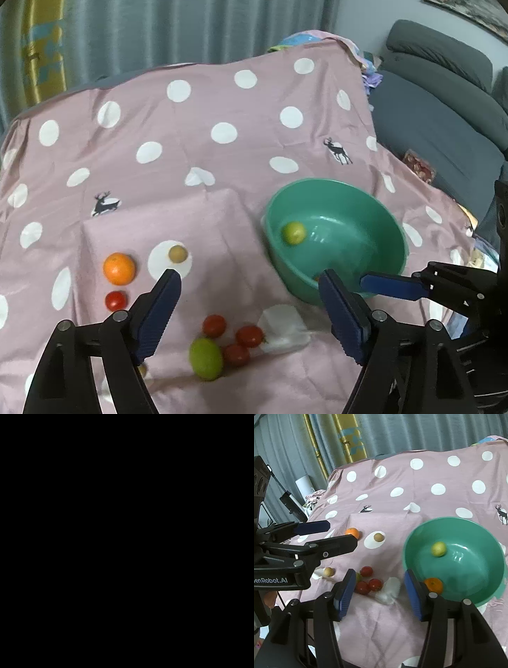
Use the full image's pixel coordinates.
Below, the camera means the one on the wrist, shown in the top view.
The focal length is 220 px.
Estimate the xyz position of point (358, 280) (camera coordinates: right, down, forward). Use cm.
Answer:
(16.1, 11.1, 29.1)

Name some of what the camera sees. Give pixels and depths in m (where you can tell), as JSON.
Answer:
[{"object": "green bowl", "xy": [358, 251], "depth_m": 0.330}, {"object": "crumpled white wrapper", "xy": [283, 329], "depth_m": 0.216}, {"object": "grey sofa", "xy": [438, 120]}, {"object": "green fruit", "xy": [206, 358], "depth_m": 0.177}, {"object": "small brown fruit", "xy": [177, 253], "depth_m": 0.285}, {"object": "yellow-green fruit", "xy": [293, 232], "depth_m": 0.319}]

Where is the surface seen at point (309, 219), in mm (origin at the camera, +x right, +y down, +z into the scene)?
(96, 21, 365)

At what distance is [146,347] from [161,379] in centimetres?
19.2

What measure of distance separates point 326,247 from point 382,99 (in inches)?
27.23

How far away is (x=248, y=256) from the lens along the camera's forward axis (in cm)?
28.8

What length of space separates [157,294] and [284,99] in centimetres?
63.0

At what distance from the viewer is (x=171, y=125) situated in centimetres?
50.9

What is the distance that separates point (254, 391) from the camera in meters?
0.160

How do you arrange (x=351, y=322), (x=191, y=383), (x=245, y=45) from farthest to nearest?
1. (x=245, y=45)
2. (x=191, y=383)
3. (x=351, y=322)

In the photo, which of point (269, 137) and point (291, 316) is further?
point (269, 137)

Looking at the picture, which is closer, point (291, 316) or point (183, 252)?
point (291, 316)

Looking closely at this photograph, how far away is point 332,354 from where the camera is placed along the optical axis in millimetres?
200

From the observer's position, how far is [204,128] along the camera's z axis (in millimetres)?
539

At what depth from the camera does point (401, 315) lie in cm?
24.6

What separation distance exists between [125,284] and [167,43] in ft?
3.213

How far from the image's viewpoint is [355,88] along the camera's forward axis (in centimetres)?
57.9

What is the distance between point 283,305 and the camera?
23.4 centimetres
